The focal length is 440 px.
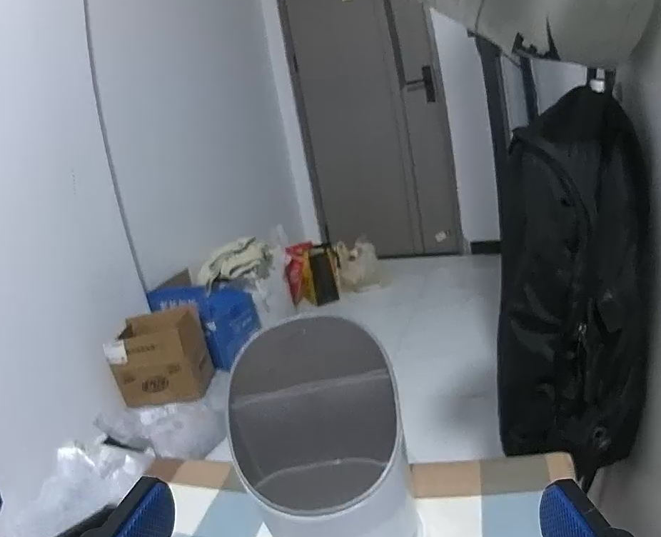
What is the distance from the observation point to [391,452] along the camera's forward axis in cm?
23.7

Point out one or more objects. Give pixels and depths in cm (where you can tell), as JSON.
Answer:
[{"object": "holder", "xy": [326, 458]}, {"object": "black jacket", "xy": [569, 301], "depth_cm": 34.7}]

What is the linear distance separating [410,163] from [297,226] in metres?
0.737

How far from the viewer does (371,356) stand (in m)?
0.275

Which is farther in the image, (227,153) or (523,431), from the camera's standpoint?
(227,153)

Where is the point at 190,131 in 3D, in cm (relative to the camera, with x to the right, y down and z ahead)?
(-56.7, -57.5, 168.5)

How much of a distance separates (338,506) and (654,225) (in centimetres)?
37.4

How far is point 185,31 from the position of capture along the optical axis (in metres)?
1.641

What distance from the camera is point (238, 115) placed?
2.025 m

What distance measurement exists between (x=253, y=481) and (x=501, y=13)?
0.405m

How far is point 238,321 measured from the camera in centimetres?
140.9

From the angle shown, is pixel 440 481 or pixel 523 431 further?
pixel 523 431

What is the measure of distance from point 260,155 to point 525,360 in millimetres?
2014

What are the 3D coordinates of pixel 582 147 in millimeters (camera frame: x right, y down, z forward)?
(223, -121, 344)

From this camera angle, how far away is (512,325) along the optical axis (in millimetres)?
413

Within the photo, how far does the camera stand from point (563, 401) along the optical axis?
38.5 centimetres

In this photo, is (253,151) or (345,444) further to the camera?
(253,151)

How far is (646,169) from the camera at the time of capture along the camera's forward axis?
340 millimetres
